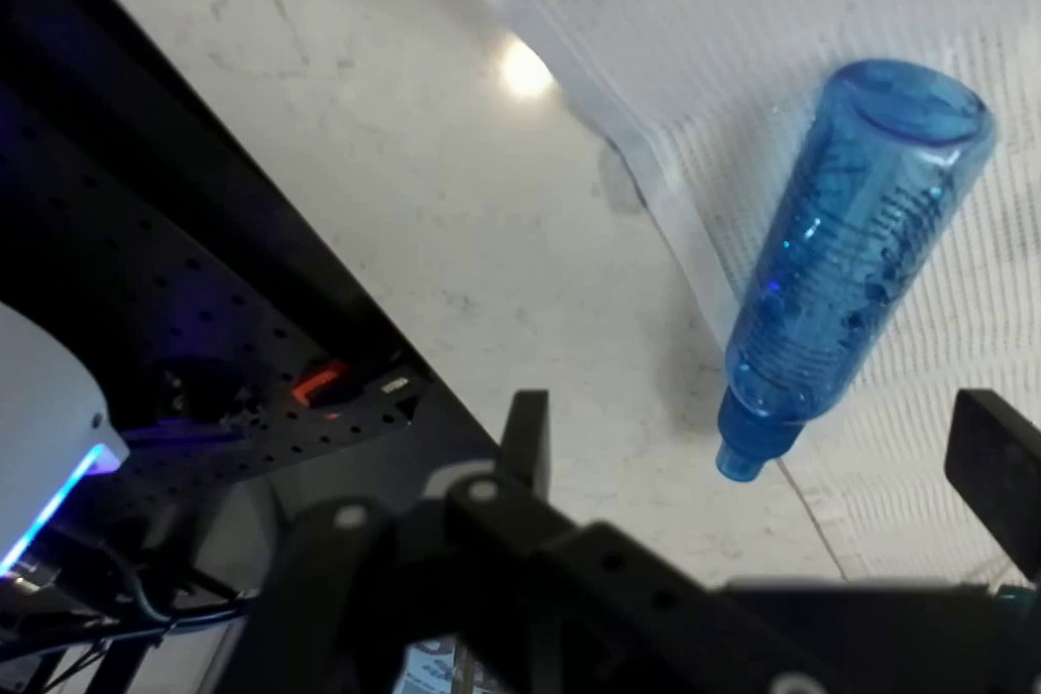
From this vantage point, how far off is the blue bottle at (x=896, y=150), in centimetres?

13.6 cm

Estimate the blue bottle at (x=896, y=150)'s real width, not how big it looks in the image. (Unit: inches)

1.2 in

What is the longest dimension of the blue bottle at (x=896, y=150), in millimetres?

95 mm

